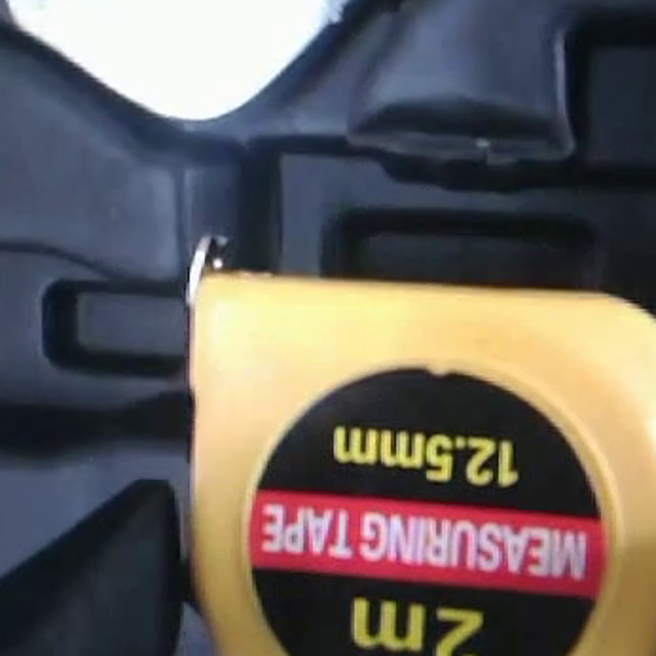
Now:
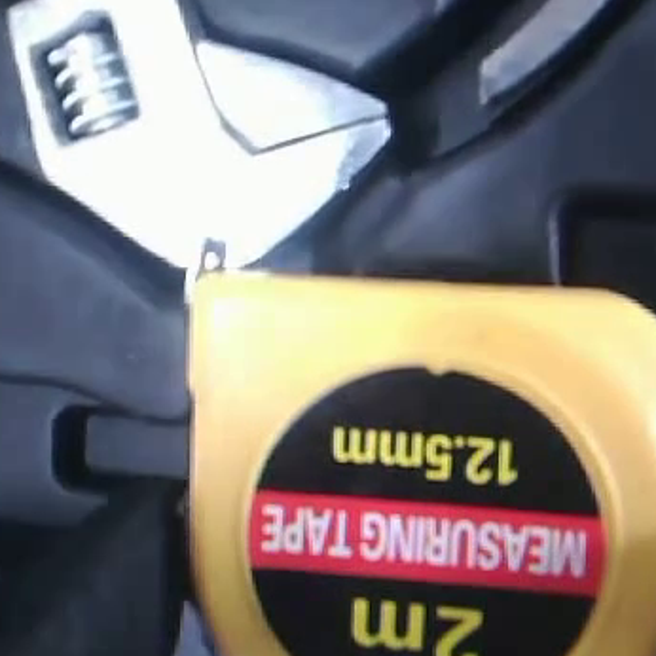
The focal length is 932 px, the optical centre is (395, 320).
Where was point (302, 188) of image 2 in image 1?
[290, 21]
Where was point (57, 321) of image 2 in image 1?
[37, 180]
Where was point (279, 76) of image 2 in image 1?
out of view
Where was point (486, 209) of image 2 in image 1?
[490, 33]
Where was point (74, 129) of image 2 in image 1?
out of view
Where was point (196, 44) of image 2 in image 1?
out of view
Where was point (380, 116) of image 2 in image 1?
out of view
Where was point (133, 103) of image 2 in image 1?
out of view
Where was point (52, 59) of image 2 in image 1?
out of view
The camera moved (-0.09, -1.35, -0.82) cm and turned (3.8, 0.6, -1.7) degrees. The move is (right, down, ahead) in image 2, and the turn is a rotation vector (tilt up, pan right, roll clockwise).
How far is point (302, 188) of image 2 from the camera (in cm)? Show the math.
Match in image 1: (290, 21)
Lens distortion: small
Corrected for the turn = (290, 21) rotated by (-3.8, -0.6, 1.7) degrees = (290, 84)
Shift in y = 84 − 188 = -104 px
Pixels from centre = 84 − 320 = -236 px
Depth = (focal length × move down − pixels from centre × move ahead) ÷ shift = (932 × (-1.35) − (-236) × (-0.82)) ÷ (-104) = (-1258.2 − 193.52) ÷ (-104) = -1451.72 ÷ (-104) = 14.0 cm
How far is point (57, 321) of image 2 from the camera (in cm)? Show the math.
Match in image 1: (37, 180)
Lens distortion: small
Corrected for the turn = (37, 180) rotated by (-3.8, -0.6, 1.7) degrees = (32, 232)
Shift in y = 232 − 321 = -89 px
Pixels from centre = 232 − 320 = -88 px
Depth = (focal length × move down − pixels from centre × move ahead) ÷ shift = (932 × (-1.35) − (-88) × (-0.82)) ÷ (-89) = (-1258.2 − 72.16) ÷ (-89) = -1330.36 ÷ (-89) = 14.9 cm
